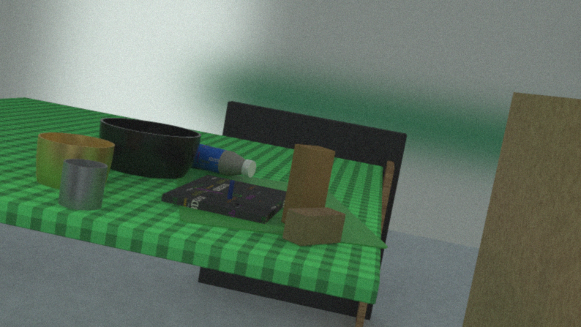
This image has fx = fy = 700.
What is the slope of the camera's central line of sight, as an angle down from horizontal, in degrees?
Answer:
8°
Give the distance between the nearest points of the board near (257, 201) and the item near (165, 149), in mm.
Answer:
31 millimetres
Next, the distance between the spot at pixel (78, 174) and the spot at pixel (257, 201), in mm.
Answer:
283 millimetres
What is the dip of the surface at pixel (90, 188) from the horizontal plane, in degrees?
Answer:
90°
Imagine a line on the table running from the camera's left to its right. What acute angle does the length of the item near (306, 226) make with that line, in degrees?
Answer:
44°
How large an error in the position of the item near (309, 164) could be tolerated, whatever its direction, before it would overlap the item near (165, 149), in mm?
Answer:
236 millimetres
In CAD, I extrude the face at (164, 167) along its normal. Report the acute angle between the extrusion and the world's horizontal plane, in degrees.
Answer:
19°
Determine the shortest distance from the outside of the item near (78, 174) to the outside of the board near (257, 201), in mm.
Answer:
98 millimetres
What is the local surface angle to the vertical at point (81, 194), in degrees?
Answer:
0°
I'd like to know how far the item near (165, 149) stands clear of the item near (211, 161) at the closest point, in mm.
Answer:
27 millimetres
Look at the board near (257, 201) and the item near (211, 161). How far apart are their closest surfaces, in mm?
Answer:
67 millimetres
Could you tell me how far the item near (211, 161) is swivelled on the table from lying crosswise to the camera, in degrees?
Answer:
25°
